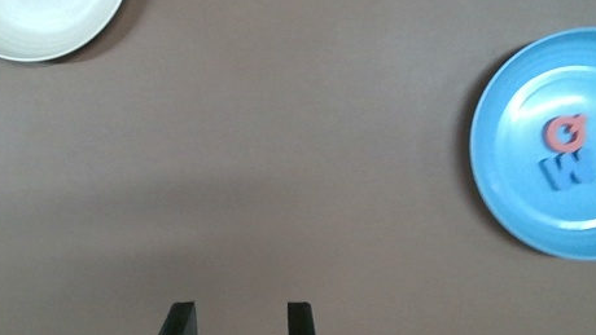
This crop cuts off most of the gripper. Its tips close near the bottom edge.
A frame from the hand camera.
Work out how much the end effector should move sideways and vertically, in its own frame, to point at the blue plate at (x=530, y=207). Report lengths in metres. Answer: right by 0.242 / down by 0.029
